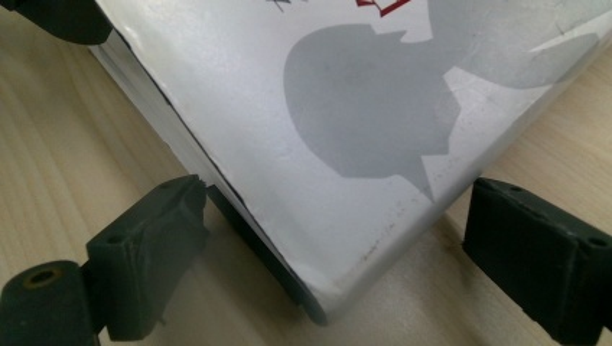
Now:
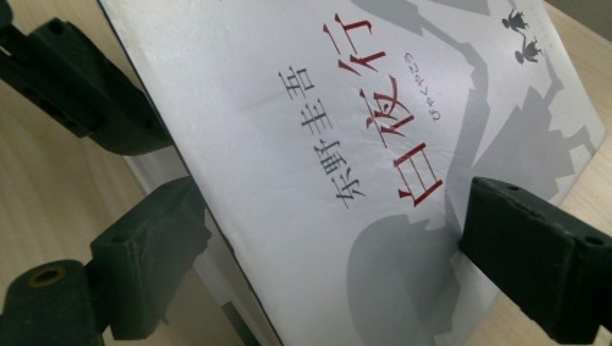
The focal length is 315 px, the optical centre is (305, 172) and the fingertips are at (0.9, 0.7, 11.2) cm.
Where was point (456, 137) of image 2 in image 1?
out of view
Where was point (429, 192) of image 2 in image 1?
[402, 2]
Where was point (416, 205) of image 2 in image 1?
[383, 15]
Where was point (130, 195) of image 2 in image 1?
[114, 102]
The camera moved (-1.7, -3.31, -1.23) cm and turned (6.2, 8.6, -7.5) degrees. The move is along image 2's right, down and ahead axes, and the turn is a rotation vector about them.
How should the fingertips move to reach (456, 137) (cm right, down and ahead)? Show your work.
Same point in image 1: out of view, so can't triangulate
Depth by eye ≈ 9.7 cm
Right of the camera = (x − centre x) × depth / focal length = (456 − 305) × 9.7 / 315 = 4.6 cm
Down from the camera = (y − centre y) × depth / focal length = (137 − 172) × 9.7 / 315 = -1.1 cm
From the fingertips = (right, down, depth) − fingertips = (4.6, -1.1, 9.7) − (0.9, 0.7, 11.2) = (3.7, -1.8, -1.5) cm
If I closed now, would that point be between the fingertips? no
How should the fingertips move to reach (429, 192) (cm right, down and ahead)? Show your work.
Same point in image 1: (402, 2)
Lens distortion: small
Without the rotation = (402, 2) rotated by (-6.2, -8.6, 7.5) degrees = (366, 59)
Shift in y = 59 − 192 = -133 px
Pixels from centre = 59 − 172 = -113 px
Depth = (focal length × move down − pixels from centre × move ahead) / shift = (315 × (-3.31) − (-113) × (-1.23)) / (-133) = (-1042.65 − 138.99) / (-133) = -1181.64 / (-133) = 8.9 cm
Right of the camera = (x − centre x) × depth / focal length = (429 − 305) × 8.9 / 315 = 3.5 cm
Down from the camera = (y − centre y) × depth / focal length = (192 − 172) × 8.9 / 315 = 0.6 cm
From the fingertips = (right, down, depth) − fingertips = (3.5, 0.6, 8.9) − (0.9, 0.7, 11.2) = (2.6, -0.1, -2.3) cm
If I closed now, would that point be between the fingertips? maybe
